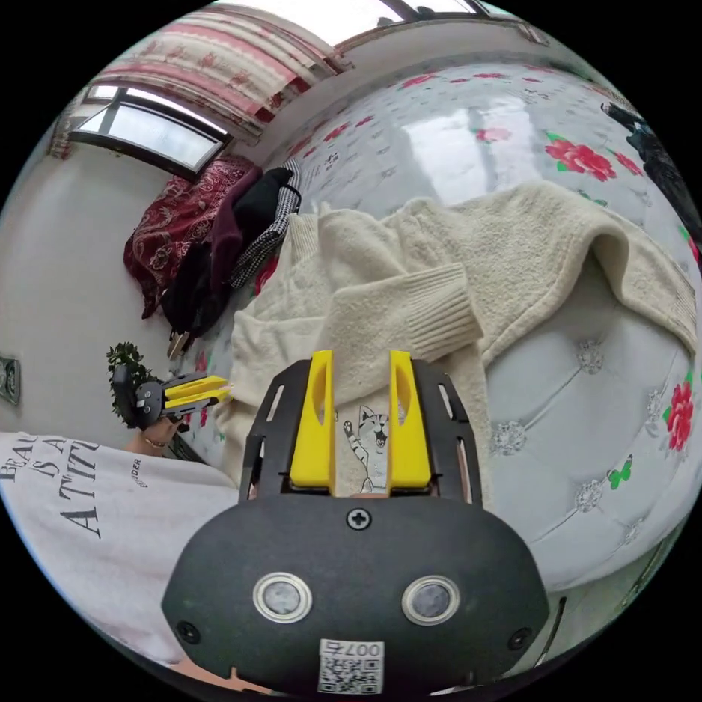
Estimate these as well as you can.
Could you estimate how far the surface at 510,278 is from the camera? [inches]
About 7.3 inches
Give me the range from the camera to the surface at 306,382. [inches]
About 3.7 inches
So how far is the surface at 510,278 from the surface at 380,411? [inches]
About 8.4 inches
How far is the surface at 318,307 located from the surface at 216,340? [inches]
About 21.2 inches
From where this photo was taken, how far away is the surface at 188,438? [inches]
About 27.1 inches
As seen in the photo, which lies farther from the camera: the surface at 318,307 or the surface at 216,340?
The surface at 216,340
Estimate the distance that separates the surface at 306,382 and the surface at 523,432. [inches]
About 8.1 inches
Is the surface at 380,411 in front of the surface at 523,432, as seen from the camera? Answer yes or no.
No
